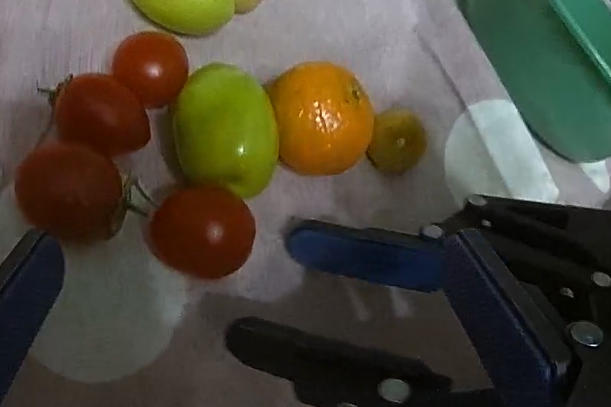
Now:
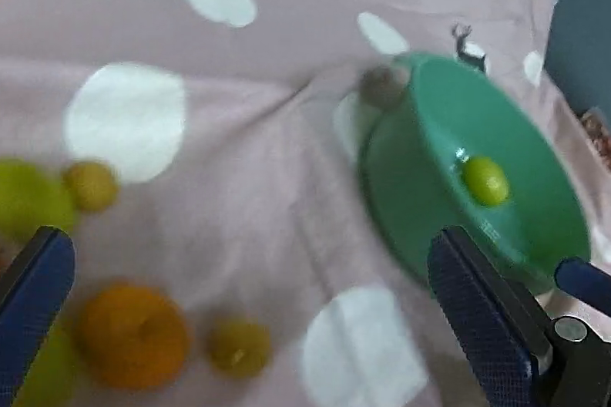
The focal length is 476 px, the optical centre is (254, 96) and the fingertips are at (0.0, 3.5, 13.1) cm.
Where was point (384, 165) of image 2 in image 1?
[481, 14]
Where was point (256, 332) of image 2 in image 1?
[412, 125]
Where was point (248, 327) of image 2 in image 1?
[404, 120]
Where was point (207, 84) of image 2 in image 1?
out of view
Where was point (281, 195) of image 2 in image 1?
[405, 16]
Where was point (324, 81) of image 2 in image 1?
out of view
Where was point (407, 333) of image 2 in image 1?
[534, 145]
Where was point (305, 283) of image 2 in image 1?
[440, 92]
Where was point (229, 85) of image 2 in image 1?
out of view
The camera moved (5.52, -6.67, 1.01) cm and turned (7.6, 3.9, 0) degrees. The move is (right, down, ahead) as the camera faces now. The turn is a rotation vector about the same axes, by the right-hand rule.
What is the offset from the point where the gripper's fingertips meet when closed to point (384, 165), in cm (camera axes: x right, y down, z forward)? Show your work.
In image 1: (481, 14)
Lens distortion: too large to triangulate
Depth by eye ~ 30.3 cm
Right of the camera ~ 8.6 cm
Down from the camera ~ 4.5 cm
From the fingertips = (right, down, depth) - fingertips = (8.6, 4.5, 30.3) - (0.0, 3.5, 13.1) = (8.6, 1.0, 17.2) cm
If I closed now, would that point be between the fingertips? no
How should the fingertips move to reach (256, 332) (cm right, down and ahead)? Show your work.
In image 1: (412, 125)
Lens distortion: too large to triangulate
Depth by eye ~ 19.1 cm
Right of the camera ~ 0.1 cm
Down from the camera ~ 10.4 cm
From the fingertips = (right, down, depth) - fingertips = (0.1, 10.4, 19.1) - (0.0, 3.5, 13.1) = (0.1, 6.9, 6.0) cm
If I closed now, would that point be between the fingertips? no
